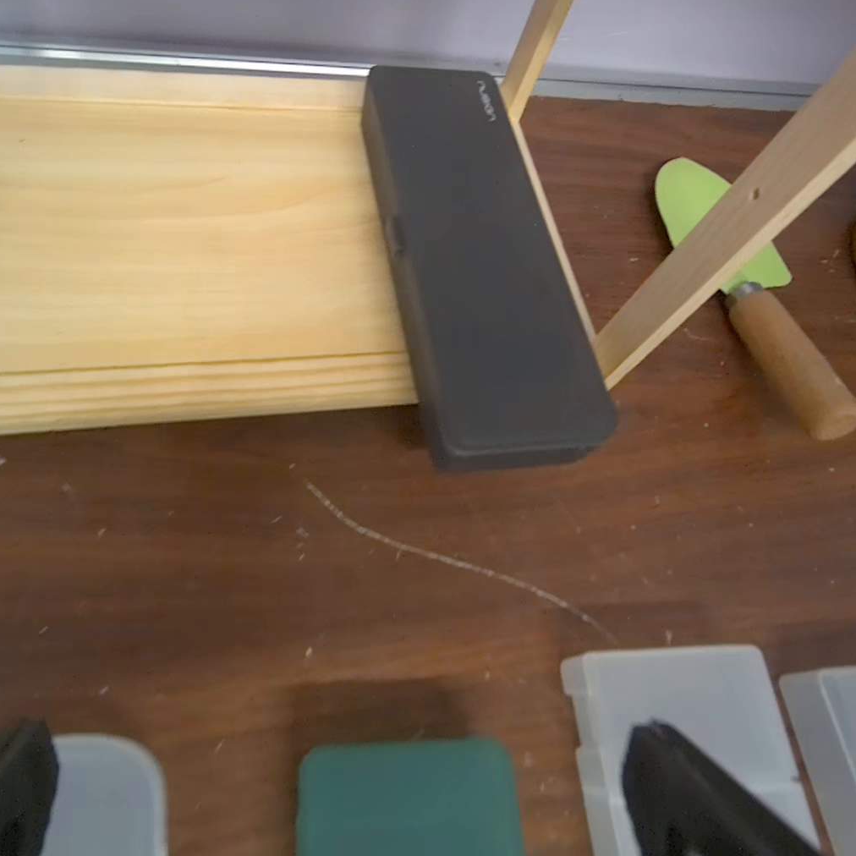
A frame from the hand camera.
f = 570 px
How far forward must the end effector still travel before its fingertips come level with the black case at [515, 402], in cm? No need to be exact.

13 cm

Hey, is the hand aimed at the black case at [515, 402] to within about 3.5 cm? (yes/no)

no

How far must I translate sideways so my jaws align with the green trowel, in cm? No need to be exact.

right by 21 cm

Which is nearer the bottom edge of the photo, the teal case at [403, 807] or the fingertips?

the teal case at [403, 807]

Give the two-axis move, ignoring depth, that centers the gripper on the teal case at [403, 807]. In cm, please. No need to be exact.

right by 2 cm, then down by 9 cm

